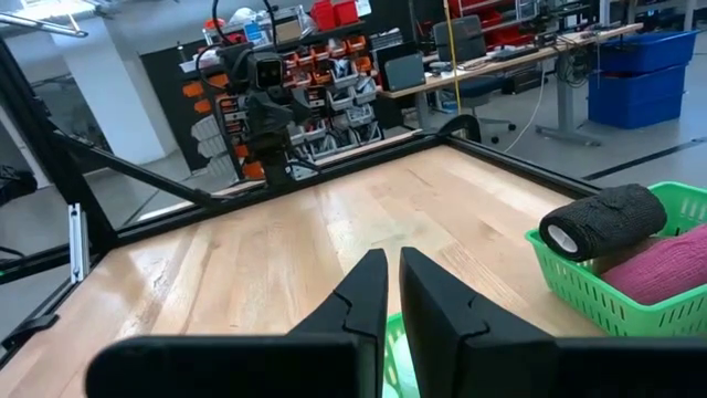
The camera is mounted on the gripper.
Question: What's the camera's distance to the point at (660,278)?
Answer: 234 millimetres.

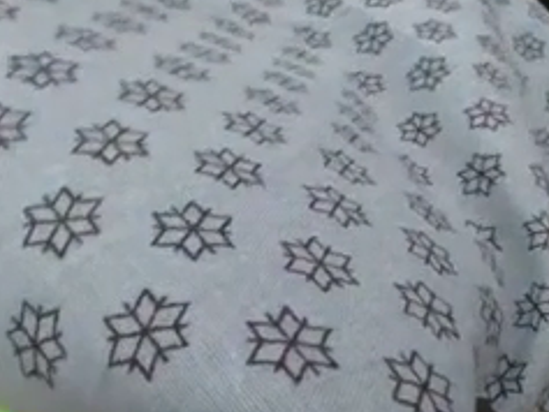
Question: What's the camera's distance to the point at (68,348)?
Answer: 83 millimetres.

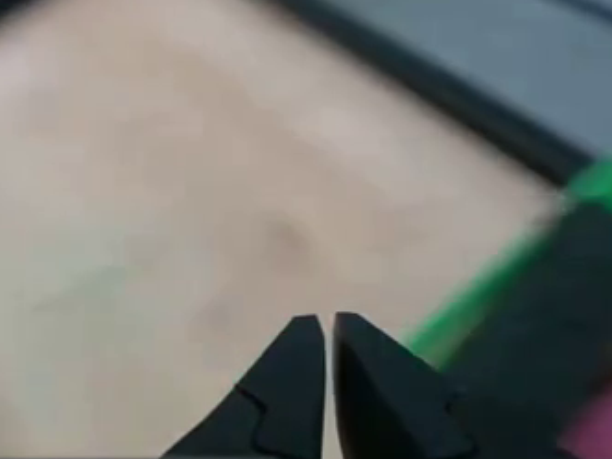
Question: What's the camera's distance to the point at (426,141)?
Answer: 344 millimetres.

